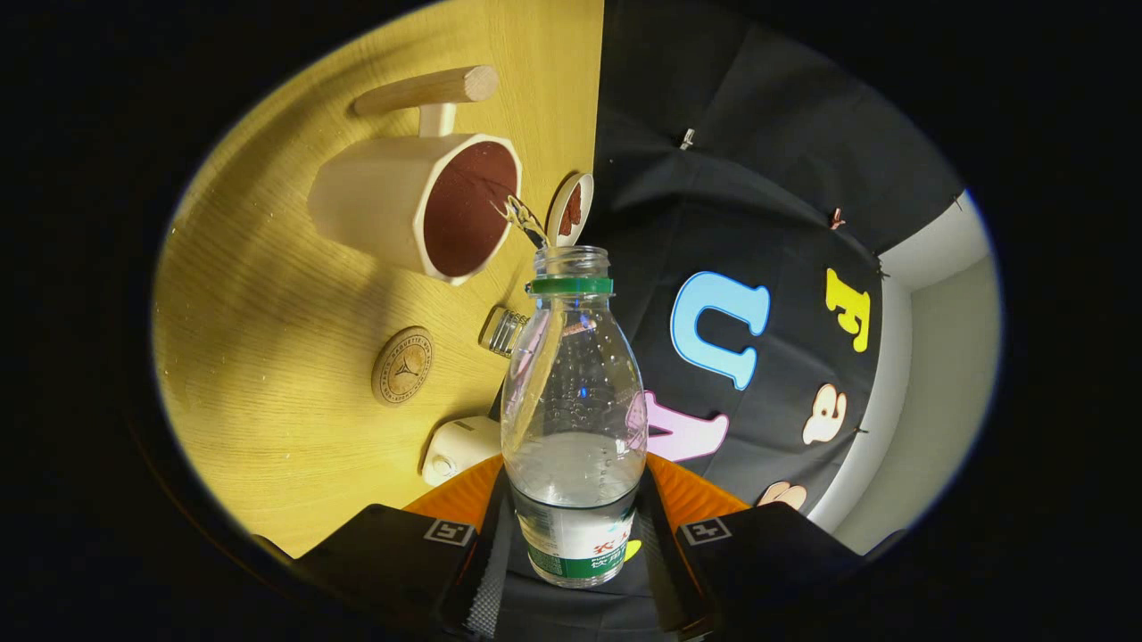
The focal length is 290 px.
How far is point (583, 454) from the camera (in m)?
0.094
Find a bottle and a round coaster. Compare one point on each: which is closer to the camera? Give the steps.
Bottle: at (573, 411), depth ≈ 9.5 cm
Round coaster: at (402, 364), depth ≈ 25.1 cm
Compare the depths: 9.5 < 25.1
Closer: bottle
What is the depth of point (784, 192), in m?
0.761
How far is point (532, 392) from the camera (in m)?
0.097
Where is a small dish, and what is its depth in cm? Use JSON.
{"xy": [581, 179], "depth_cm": 52.2}
